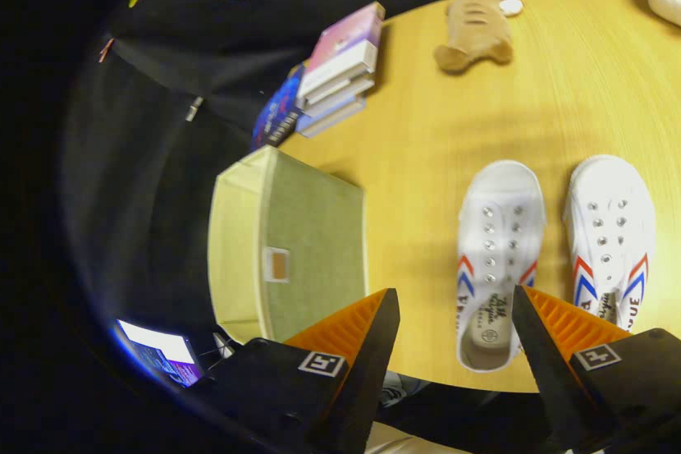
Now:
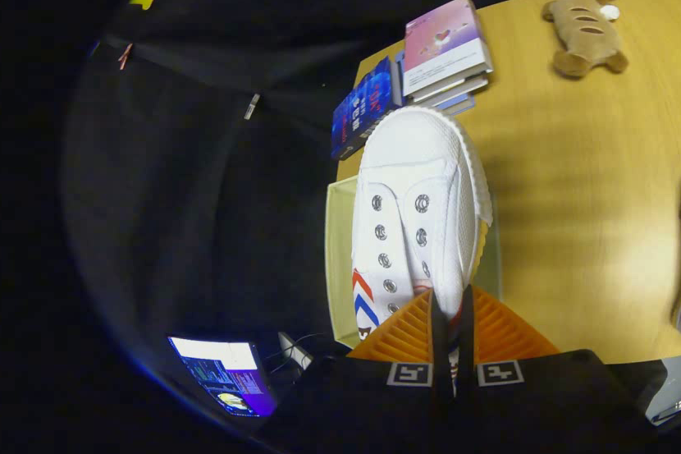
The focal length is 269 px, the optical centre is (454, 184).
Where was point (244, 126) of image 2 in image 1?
[185, 126]
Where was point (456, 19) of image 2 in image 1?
[359, 24]
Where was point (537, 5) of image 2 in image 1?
[448, 9]
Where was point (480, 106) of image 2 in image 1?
[369, 108]
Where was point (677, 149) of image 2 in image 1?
[562, 140]
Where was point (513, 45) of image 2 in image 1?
[412, 47]
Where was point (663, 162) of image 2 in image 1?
[543, 155]
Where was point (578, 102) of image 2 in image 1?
[457, 97]
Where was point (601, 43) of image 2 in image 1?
[481, 34]
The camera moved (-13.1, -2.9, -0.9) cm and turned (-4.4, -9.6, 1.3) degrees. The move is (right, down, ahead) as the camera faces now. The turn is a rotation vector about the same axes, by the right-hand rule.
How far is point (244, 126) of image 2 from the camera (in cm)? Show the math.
Match in image 1: (185, 126)
Lens distortion: too large to triangulate
Depth by eye ≈ 75.4 cm
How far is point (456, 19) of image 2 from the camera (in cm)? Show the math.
Match in image 1: (359, 24)
Lens distortion: too large to triangulate
Depth by eye ≈ 41.6 cm
